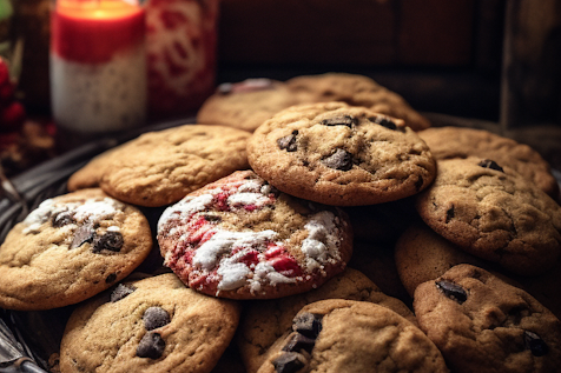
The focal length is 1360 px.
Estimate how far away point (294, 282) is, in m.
0.506
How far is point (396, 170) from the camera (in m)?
0.528
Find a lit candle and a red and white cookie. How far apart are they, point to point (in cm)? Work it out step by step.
Lit candle: pixel (96, 33), depth ≈ 63.6 cm
Red and white cookie: pixel (252, 240), depth ≈ 51.6 cm
Offset across the image ≈ 10.4 cm
Depth offset = 63.6 − 51.6 = 12.0 cm
Total distance = √(offset across the image² + depth offset²) = √(10.4² + 12.0²) = 15.9 cm
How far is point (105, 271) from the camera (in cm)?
52.5
